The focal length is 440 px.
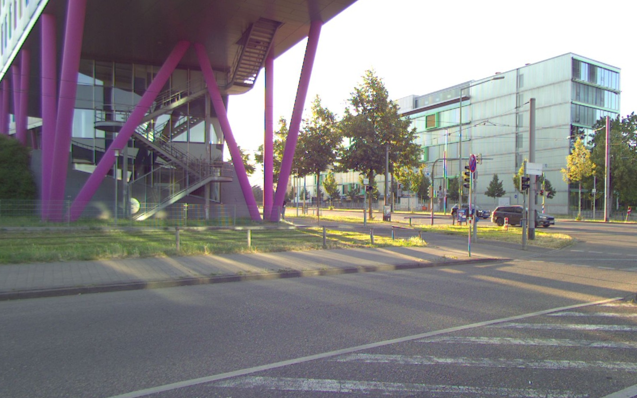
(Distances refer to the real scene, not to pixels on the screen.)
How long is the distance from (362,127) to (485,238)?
64.1 ft

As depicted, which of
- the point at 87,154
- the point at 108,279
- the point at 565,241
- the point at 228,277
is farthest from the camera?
the point at 87,154

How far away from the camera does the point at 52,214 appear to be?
25620mm

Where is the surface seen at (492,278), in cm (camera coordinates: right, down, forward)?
(382, 167, 931)

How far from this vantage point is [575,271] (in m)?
10.4

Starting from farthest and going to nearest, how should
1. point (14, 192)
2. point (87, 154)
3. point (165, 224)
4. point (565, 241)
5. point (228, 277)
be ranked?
point (87, 154)
point (14, 192)
point (165, 224)
point (565, 241)
point (228, 277)

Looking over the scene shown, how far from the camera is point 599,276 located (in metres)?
9.28

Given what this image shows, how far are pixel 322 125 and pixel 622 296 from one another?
43.0 meters

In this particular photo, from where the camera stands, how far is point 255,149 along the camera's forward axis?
59.9 m

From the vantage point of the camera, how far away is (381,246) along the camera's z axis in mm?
14872

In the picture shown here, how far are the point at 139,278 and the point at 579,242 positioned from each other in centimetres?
1750

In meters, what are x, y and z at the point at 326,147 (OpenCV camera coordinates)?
(1.00, -5.46, 48.45)

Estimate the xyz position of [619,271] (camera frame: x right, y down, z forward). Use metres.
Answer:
(7.23, 1.68, 9.99)

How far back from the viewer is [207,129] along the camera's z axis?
36515 mm

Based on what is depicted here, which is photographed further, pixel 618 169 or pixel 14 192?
pixel 618 169

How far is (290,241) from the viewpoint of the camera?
16.5 meters

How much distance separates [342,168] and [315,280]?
1244 inches

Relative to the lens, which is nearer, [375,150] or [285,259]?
[285,259]

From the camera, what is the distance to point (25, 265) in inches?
382

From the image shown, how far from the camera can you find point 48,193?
25.1m

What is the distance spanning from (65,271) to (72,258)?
5.35 feet

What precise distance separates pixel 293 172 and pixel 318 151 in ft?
11.8

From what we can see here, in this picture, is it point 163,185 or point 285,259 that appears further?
point 163,185
